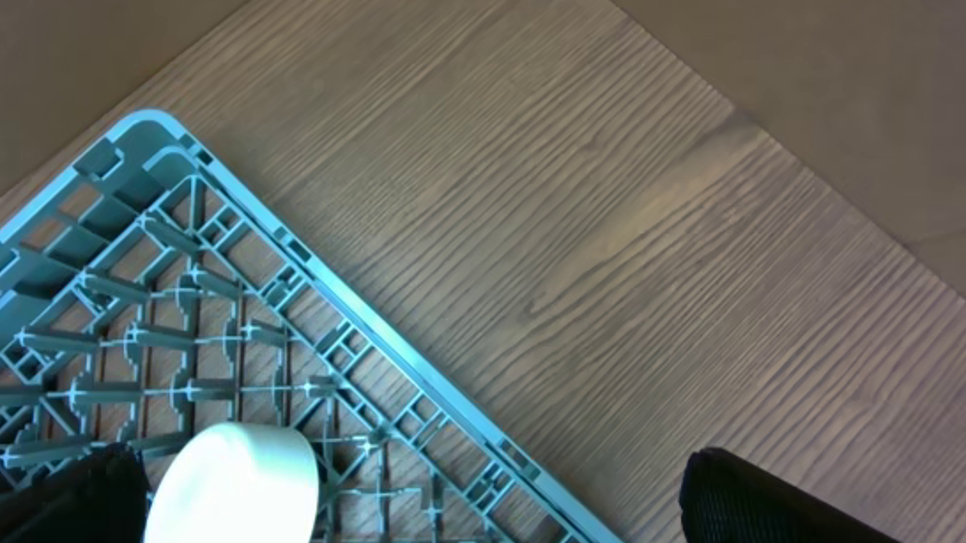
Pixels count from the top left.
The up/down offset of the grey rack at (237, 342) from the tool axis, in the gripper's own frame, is 0.17 metres down.
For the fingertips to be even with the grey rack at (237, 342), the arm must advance 0.31 metres.
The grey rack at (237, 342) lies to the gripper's left.
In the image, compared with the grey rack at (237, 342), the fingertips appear lower.
